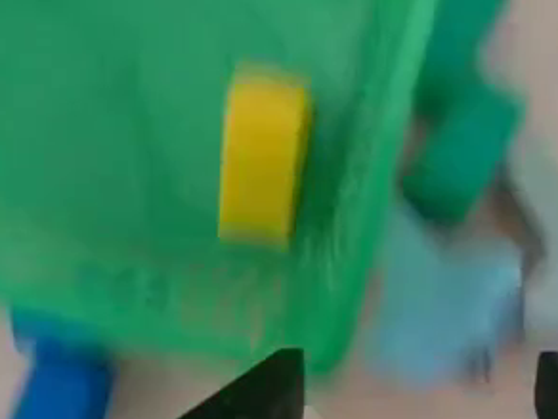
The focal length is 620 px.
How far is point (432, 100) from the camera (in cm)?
15.0
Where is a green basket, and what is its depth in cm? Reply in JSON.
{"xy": [0, 64], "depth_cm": 16.0}
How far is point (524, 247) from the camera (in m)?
0.165
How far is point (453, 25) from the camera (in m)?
0.144
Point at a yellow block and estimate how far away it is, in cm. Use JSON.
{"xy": [268, 96], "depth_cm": 13.6}
